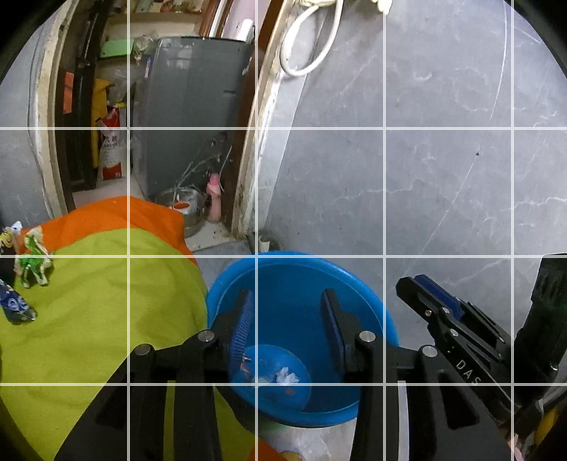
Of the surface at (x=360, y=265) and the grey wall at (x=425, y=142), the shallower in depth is the grey wall at (x=425, y=142).
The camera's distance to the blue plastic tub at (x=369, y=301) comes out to 0.326m.
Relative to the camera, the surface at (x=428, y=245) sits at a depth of 0.466m.
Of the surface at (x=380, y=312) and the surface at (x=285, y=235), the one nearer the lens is the surface at (x=380, y=312).
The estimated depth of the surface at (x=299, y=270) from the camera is 0.366m.
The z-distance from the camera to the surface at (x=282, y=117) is 0.694m.
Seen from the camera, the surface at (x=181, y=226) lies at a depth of 0.274m.
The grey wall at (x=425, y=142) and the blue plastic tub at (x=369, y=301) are 0.402m apart.
